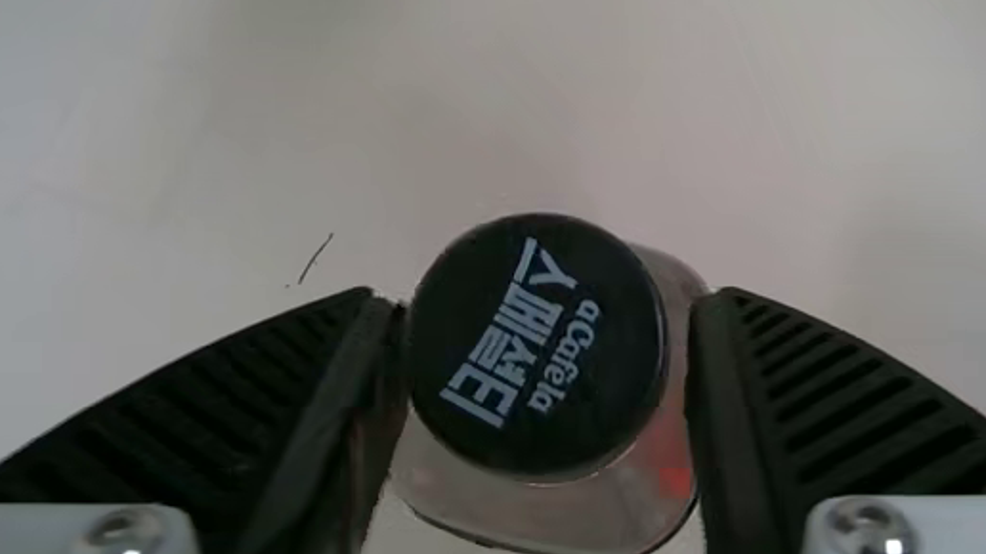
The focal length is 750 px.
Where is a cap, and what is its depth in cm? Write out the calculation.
Location: (535, 321)
Edge pixels: (536, 214), (536, 476)
Size in the image = 476 - 214 = 262 px
True size ≈ 3.8 cm
Depth = focal length · true size / size in the image = 750 · 3.8 / 262 = 10.9 cm
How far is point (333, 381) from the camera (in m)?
0.097
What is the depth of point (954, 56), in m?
0.308
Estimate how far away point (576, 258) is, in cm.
11.3
